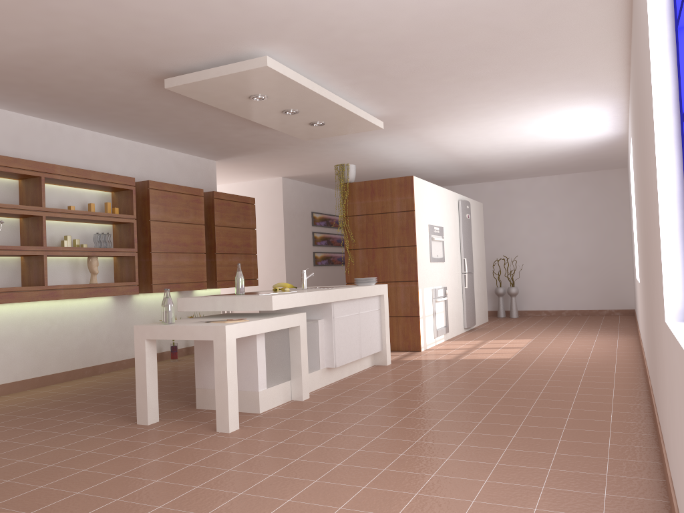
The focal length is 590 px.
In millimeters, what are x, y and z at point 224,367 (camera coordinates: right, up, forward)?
(-708, -667, 3575)

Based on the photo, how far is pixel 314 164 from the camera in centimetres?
852

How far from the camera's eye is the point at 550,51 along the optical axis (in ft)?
14.3

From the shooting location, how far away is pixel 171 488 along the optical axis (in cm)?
266

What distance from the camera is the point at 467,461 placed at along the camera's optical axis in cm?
285

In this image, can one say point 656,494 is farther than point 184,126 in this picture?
No

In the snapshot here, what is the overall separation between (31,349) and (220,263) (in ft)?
8.11

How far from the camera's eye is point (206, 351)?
4.23 meters

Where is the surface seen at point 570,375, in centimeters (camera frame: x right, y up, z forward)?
(189, -99, 491)

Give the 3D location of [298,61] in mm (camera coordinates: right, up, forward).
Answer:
(-316, 1433, 4345)

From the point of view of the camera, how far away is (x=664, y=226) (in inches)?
84.7

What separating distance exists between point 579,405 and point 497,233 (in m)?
7.34

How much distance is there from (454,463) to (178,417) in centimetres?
204

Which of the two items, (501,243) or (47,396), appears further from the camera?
(501,243)

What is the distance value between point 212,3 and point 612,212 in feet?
28.4

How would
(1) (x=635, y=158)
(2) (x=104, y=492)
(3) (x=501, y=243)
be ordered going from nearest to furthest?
(2) (x=104, y=492)
(1) (x=635, y=158)
(3) (x=501, y=243)

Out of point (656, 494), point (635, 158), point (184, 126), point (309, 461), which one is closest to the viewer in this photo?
point (656, 494)

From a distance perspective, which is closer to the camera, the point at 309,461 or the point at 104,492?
the point at 104,492

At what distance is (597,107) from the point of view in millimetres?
6004

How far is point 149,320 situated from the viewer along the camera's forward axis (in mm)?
6700

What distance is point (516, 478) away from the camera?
2602 millimetres

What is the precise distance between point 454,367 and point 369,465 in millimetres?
2877

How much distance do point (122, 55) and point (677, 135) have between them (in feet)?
11.4
